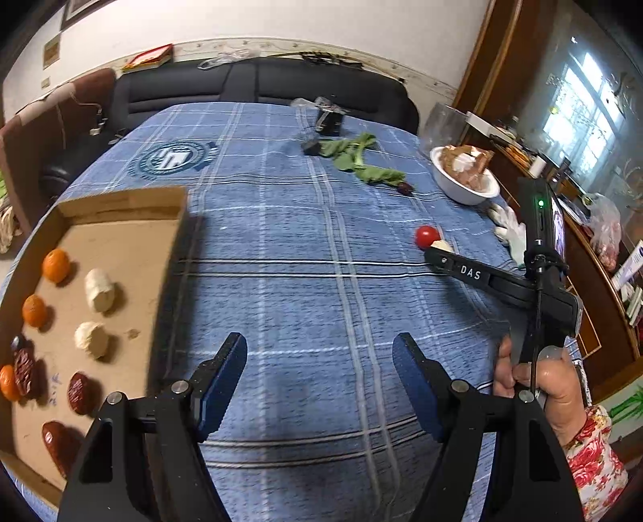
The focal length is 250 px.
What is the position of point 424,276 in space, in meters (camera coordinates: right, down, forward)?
(0.115, 0.007, 0.256)

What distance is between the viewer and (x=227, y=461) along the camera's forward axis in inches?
4.54

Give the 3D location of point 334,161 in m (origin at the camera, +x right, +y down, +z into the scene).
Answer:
(0.024, -0.180, 0.381)

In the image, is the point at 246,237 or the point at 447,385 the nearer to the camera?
the point at 447,385

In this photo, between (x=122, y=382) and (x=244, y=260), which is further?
(x=244, y=260)

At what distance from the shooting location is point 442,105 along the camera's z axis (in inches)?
15.78

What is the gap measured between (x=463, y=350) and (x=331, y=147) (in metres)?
0.369

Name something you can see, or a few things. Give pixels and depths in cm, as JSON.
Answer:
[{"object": "cardboard tray", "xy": [119, 209], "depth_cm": 20.4}, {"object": "dark sofa", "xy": [261, 84], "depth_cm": 96.5}, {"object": "tomato", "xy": [427, 236], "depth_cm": 27.2}]

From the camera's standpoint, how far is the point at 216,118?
439 millimetres

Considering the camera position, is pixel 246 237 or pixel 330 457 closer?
pixel 330 457

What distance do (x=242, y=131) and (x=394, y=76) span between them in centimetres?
119.6

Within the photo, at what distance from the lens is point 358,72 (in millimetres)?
1011

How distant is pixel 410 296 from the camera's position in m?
0.234

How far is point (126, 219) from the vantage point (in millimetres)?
215

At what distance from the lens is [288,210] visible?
276mm

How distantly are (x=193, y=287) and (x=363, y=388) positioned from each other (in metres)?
0.160

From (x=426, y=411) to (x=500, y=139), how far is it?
110.7cm

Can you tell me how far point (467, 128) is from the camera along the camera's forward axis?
93.2 cm
